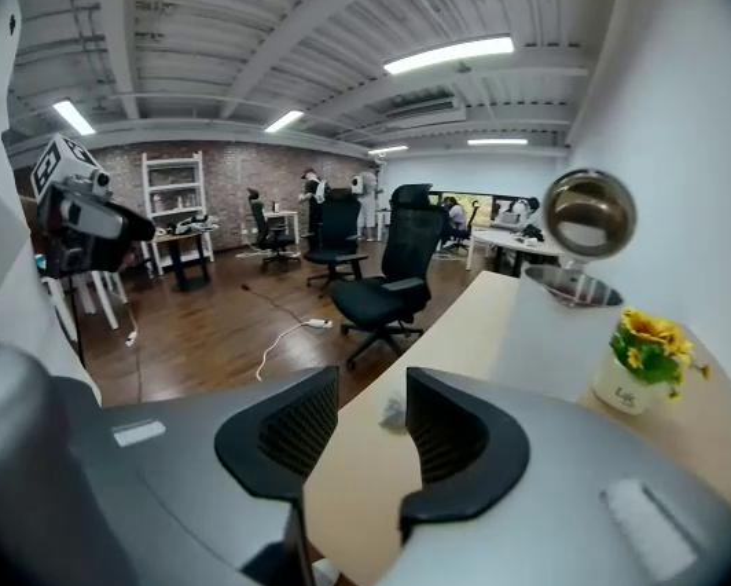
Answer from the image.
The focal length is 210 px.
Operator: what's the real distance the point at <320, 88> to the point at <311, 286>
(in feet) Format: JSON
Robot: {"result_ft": 11.4}
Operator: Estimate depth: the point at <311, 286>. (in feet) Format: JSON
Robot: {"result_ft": 8.3}
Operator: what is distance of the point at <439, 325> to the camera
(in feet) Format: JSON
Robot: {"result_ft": 1.6}
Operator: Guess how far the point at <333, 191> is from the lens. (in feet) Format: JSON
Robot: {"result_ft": 7.7}
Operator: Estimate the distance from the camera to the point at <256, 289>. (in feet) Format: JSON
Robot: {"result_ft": 8.0}
